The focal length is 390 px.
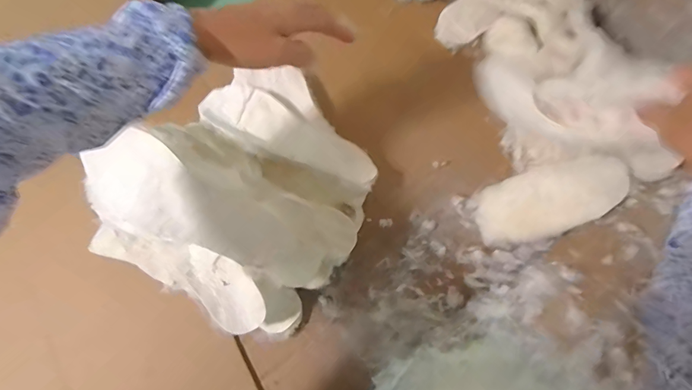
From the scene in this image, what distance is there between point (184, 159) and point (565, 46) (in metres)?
0.52

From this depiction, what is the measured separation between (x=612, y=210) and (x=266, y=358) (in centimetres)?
48.5

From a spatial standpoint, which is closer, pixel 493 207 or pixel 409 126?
pixel 493 207

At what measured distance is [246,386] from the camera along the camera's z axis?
51.4 cm

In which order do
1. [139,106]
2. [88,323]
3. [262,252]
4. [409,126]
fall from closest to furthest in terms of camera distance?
[139,106] → [262,252] → [88,323] → [409,126]

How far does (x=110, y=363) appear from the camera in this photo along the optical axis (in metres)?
0.49

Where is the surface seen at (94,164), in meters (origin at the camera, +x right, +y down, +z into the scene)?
(-0.298, -0.035, 0.461)

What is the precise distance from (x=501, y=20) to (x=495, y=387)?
51.6cm

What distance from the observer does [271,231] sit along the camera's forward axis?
0.45 metres

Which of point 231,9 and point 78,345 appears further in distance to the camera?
point 78,345

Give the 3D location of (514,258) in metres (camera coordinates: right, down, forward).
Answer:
(0.217, 0.082, 0.502)

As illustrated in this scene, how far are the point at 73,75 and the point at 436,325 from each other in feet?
1.47

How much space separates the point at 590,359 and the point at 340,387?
0.30 m

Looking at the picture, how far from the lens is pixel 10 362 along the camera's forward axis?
17.21 inches

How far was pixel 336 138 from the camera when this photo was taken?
55.1 cm

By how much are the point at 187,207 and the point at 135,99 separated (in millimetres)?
173

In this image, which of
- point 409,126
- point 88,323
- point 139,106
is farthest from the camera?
point 409,126

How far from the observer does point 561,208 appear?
48.3 centimetres

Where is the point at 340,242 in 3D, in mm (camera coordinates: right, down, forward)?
(-7, 60, 492)

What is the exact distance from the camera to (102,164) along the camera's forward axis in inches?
18.14

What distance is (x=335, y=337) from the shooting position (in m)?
0.52

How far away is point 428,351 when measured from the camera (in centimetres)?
47.2

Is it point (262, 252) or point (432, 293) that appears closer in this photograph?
point (262, 252)
